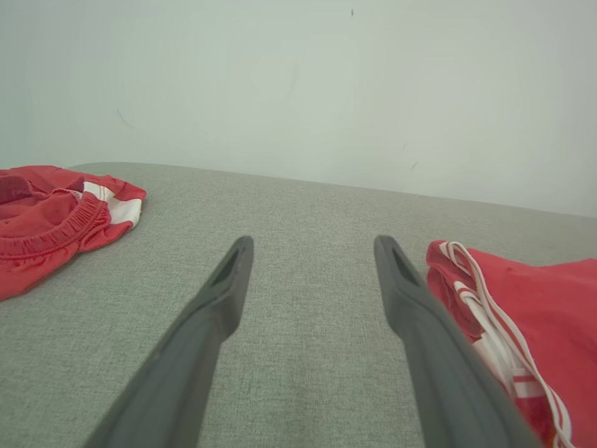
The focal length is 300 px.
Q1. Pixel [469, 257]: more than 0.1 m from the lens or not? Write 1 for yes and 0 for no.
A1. 1

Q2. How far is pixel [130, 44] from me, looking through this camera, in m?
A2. 0.524 m.

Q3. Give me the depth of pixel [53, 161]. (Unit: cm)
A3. 61.9 cm.

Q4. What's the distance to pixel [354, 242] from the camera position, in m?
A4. 0.305 m.

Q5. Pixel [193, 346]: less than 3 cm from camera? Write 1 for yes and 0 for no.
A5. 0

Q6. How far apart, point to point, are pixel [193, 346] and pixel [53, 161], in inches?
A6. 29.2 in.

